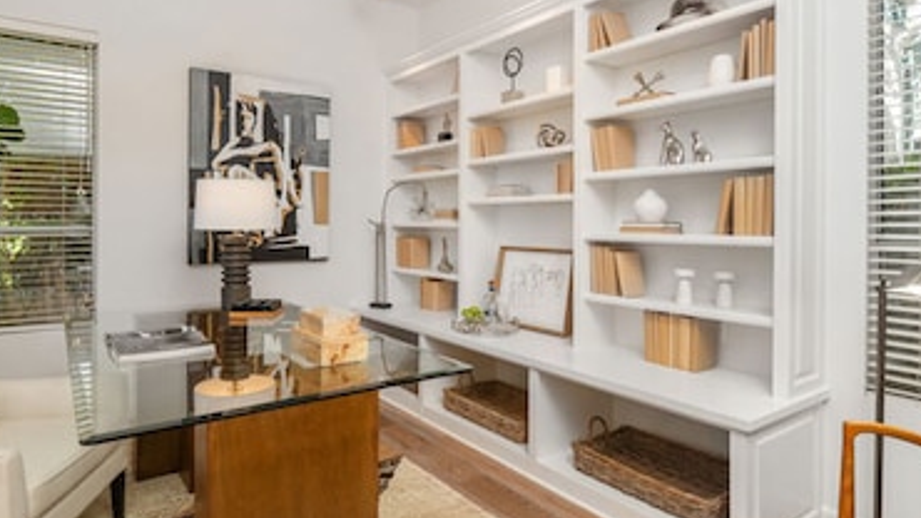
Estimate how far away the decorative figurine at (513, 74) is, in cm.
344.5
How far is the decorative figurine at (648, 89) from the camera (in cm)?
266.8
